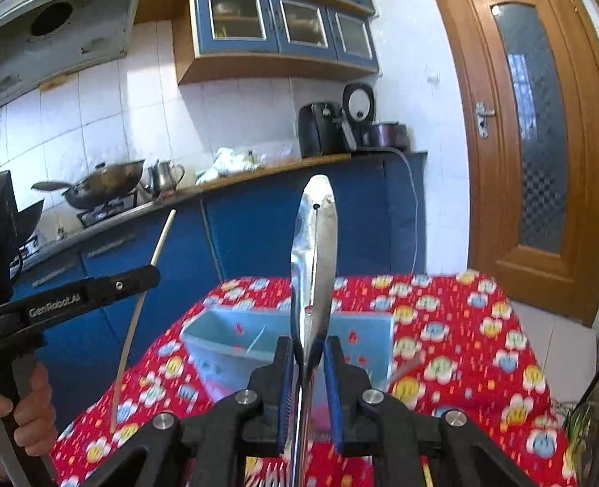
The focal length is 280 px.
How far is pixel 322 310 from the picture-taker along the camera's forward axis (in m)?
0.119

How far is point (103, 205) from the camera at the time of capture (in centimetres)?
76.2

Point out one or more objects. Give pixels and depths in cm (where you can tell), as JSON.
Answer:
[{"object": "light blue box", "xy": [234, 345]}, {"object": "wok", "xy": [105, 182], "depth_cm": 67.8}]

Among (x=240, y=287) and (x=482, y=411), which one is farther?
(x=240, y=287)

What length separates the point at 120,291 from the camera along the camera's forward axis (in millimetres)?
147

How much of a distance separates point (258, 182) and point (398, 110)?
3.584ft

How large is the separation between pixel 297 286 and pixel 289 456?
184 mm

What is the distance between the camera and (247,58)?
3.172 ft

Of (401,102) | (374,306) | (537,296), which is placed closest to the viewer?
(374,306)

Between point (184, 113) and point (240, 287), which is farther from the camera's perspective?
point (184, 113)

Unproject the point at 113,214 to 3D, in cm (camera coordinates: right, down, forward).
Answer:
(-62.4, -11.7, 76.6)

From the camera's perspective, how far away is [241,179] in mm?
782

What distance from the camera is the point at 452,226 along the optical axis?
54.79 inches

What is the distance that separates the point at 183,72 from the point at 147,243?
2.624 feet

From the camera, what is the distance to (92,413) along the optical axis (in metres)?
0.244

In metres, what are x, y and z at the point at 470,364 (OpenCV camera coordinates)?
(0.198, 0.134, 0.248)

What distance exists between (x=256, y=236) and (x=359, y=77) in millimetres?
1323

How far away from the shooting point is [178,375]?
33.0cm
